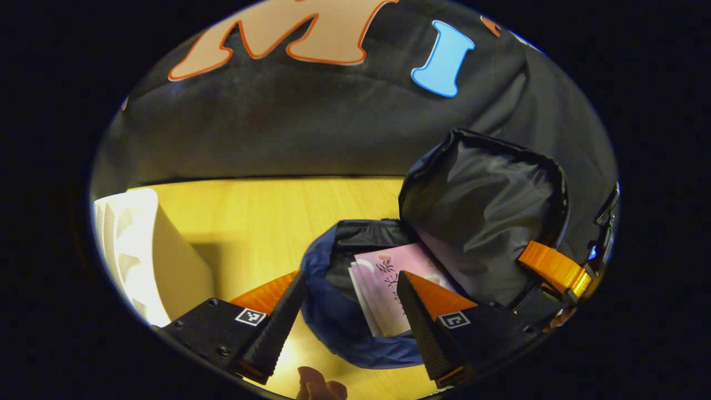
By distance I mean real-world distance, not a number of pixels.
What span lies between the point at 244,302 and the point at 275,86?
0.319 m

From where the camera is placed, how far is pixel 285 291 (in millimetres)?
98

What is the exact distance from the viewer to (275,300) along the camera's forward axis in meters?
0.082

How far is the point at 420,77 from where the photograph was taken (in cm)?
26.2

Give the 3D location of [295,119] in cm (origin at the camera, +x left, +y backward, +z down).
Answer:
(10.8, -28.4, -17.1)

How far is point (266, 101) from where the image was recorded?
22.9 centimetres

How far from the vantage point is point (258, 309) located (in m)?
0.068

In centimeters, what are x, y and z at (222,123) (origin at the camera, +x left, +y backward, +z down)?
(23.5, -22.3, -15.9)

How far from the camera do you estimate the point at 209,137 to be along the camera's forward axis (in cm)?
23.0

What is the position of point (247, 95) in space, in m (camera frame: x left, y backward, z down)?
(0.175, -0.203, -0.198)

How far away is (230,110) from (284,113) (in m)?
0.102

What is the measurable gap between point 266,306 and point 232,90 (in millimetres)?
327

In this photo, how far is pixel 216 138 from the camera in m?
0.240

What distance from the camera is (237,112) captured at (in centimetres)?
22.1

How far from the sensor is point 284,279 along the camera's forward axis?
11.6cm
